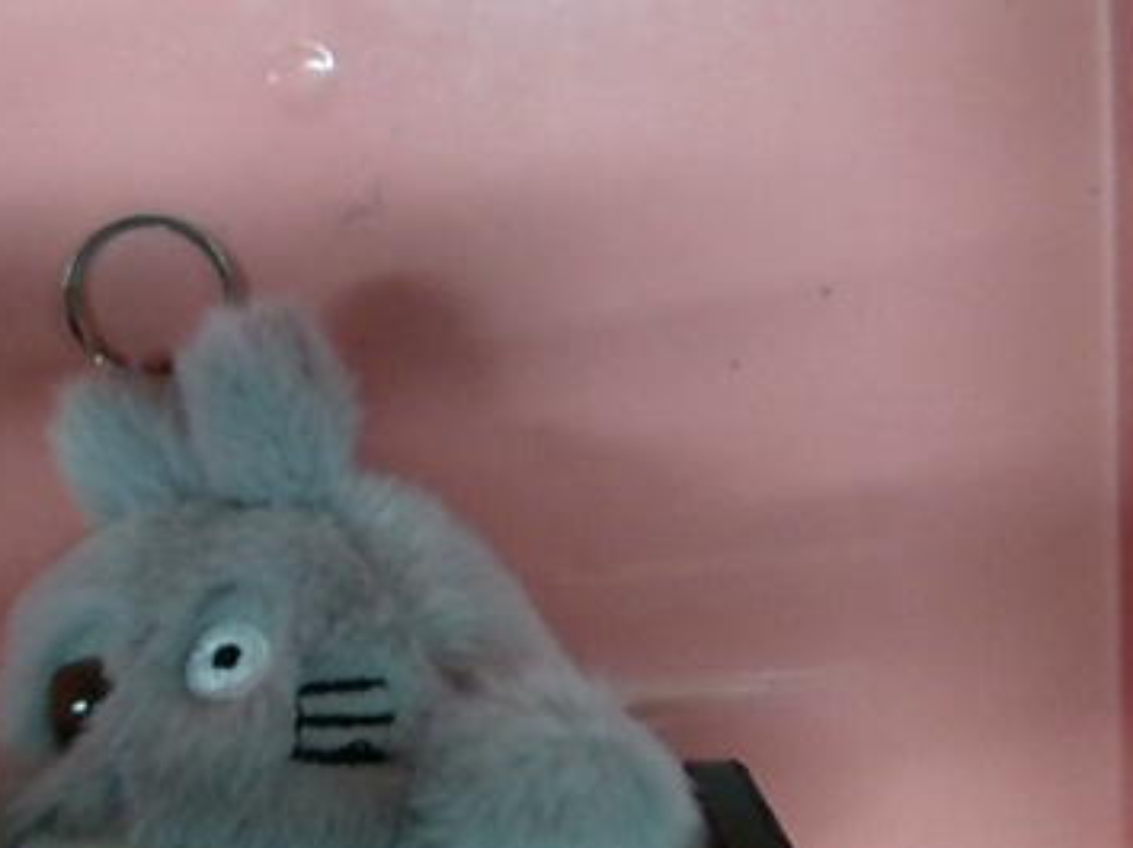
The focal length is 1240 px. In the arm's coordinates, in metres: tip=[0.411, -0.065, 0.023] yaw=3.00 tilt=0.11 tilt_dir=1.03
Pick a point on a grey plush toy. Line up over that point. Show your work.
Grey plush toy: pixel (315, 830)
Where the gripper would land: (316, 788)
Error right in the picture ≈ 0.005 m
Error up in the picture ≈ 0.018 m, ignoring height (the point only appears below the landing spot because of the viewpoint)
Picture right, in the arm's axes = (cos(yaw), sin(yaw)) = (cos(3.00), sin(3.00)) = (-0.990, 0.141)
Picture up, in the arm's axes = (-sin(yaw), cos(yaw)) = (-0.141, -0.990)
Move = error right × picture right + error up × picture up = 0.005 × (-0.990, 0.141) + 0.018 × (-0.141, -0.990) = (-0.007, -0.017) m
New position = tip + move = (0.411, -0.065) + (-0.007, -0.017) = (0.404, -0.082) m
Length of the move = √((-0.007)² + (-0.017)²) = 0.018 m
Lined up before the move (within 0.02 m)? 0.018 < 0.02, so yes
